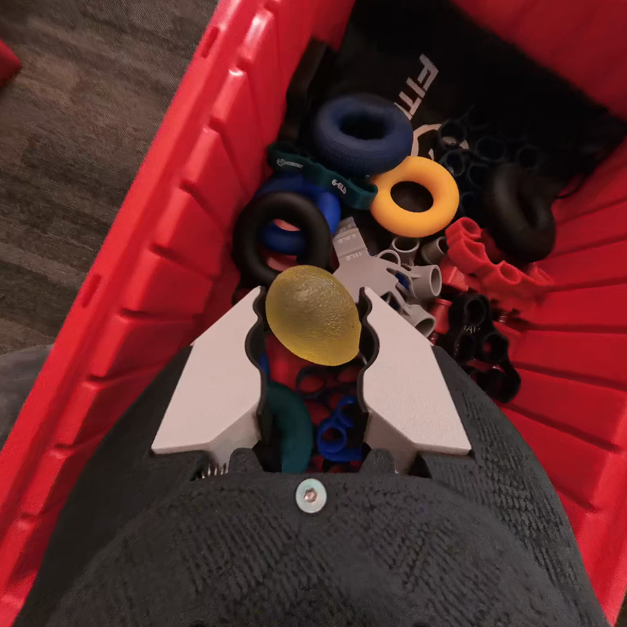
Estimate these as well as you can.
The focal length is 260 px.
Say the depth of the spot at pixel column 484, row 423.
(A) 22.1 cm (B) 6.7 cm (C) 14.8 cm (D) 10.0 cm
(B) 6.7 cm

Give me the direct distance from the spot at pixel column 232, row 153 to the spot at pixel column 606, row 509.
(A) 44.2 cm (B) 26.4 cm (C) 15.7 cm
(B) 26.4 cm

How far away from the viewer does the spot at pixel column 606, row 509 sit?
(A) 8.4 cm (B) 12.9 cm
(B) 12.9 cm

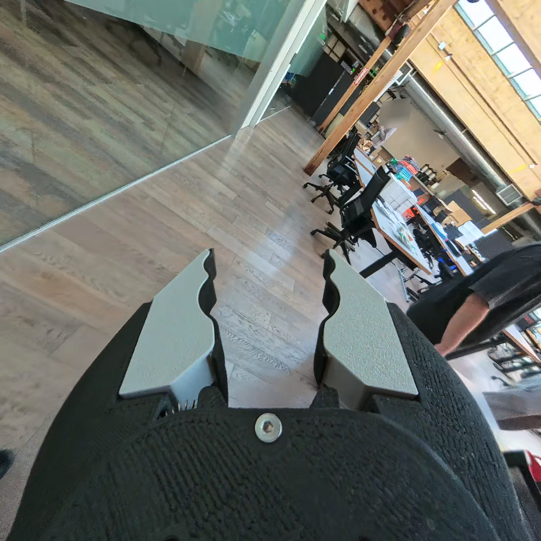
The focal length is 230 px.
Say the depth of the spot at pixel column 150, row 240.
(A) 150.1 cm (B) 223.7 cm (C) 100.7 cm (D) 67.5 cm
(A) 150.1 cm

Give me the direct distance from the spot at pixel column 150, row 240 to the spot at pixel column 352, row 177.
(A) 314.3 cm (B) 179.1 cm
(A) 314.3 cm

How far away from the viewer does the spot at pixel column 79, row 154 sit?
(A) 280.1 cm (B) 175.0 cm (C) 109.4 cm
(C) 109.4 cm

